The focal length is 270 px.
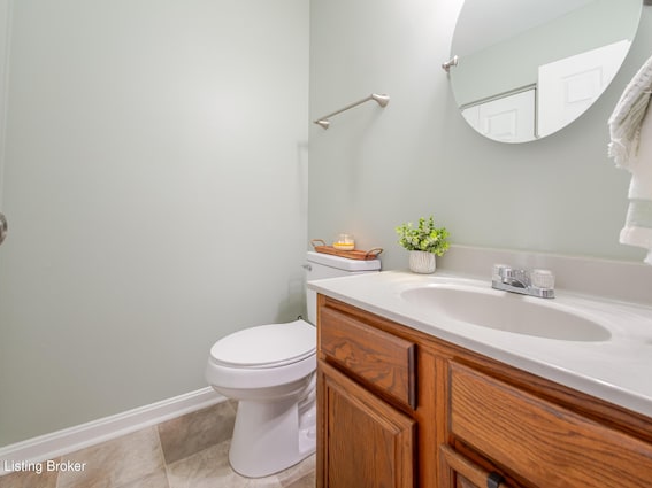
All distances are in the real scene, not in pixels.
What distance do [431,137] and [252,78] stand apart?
3.64 feet

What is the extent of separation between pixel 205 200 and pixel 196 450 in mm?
1153

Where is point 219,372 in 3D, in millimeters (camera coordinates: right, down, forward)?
(-381, 459, 974)

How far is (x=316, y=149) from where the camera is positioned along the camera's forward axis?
1716 mm

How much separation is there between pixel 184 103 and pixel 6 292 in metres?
1.08

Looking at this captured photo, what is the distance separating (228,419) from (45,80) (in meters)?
1.68

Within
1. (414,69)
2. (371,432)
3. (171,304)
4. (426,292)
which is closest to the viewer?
(371,432)

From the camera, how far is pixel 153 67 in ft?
4.28

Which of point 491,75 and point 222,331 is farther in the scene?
point 222,331

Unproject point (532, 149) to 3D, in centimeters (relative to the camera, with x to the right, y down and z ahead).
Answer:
(62, -28, 82)

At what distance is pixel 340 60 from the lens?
152cm

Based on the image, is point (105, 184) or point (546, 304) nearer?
point (546, 304)

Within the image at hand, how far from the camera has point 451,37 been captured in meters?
1.01

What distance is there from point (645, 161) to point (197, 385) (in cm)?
180

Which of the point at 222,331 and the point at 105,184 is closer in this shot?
the point at 105,184

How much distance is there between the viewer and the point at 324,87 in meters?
1.64

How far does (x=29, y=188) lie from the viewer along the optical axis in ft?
3.57

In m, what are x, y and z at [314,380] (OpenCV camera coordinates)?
(-0.05, 0.65, 1.29)

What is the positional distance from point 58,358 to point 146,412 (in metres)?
0.45

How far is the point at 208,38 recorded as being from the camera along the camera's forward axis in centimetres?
143

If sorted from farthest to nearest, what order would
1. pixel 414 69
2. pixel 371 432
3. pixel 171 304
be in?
pixel 171 304 > pixel 414 69 > pixel 371 432

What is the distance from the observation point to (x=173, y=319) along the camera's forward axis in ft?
4.51

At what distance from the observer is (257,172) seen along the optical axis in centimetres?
160
